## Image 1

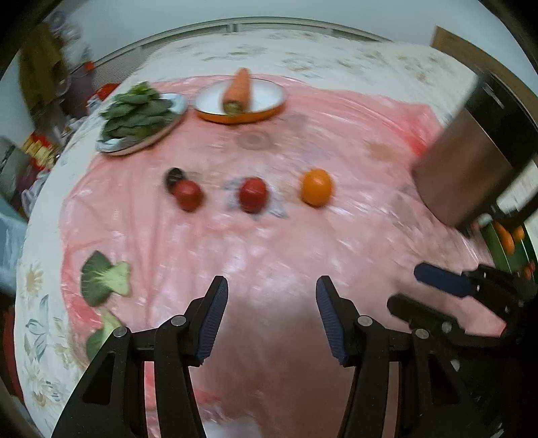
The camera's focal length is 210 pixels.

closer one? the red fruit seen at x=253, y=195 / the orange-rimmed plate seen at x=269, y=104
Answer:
the red fruit
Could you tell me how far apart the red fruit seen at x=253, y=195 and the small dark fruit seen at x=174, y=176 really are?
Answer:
9.5 centimetres
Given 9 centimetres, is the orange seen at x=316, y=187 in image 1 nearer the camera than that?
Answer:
no
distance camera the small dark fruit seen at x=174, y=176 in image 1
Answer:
21.0 centimetres
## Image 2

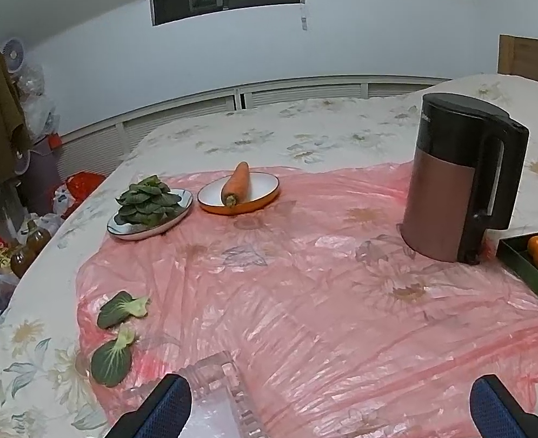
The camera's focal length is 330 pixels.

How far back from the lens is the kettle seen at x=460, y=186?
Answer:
39.5 centimetres
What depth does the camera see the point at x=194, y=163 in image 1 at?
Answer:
24.4 centimetres
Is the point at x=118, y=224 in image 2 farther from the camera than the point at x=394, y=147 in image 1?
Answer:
yes
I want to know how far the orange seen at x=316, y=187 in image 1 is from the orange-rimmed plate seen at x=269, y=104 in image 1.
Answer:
20.4 centimetres
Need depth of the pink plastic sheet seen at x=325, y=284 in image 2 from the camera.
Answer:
41.1 centimetres
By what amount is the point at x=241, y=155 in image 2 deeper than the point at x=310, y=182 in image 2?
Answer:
23.7 centimetres
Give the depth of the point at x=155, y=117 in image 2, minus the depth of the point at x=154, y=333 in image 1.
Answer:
198.0 centimetres
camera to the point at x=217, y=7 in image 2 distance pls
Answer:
178.0 centimetres
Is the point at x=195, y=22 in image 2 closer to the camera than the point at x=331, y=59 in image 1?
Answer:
no
